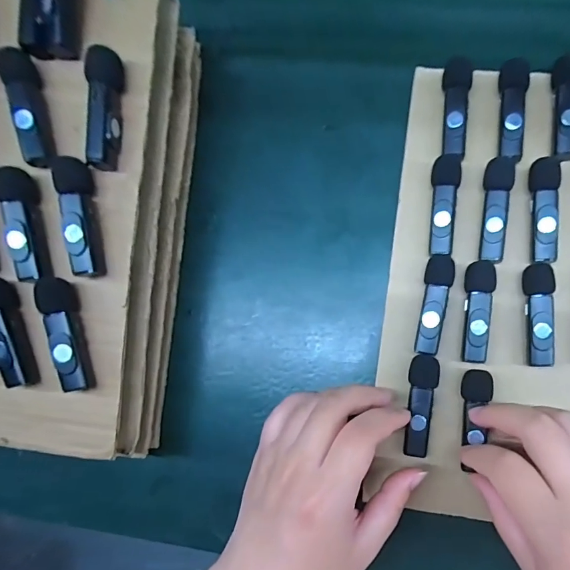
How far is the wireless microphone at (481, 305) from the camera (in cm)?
27.2
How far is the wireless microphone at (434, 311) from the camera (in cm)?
27.3
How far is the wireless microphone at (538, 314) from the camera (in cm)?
26.7
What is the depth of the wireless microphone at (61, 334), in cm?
23.9
